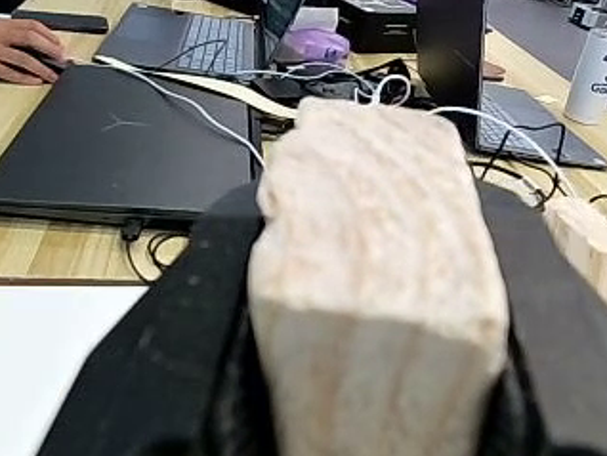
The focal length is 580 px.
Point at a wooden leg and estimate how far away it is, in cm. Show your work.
Pixel: (382, 310)
Edges: (260, 356), (504, 356)
Apparent size = 504 − 260 = 244 px
True size ≈ 2.6 cm
Depth = focal length × true size / apparent size = 580 × 2.6 / 244 = 6.2 cm
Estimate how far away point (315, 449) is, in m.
0.067
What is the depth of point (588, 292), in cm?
6.6
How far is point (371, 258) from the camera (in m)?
0.065
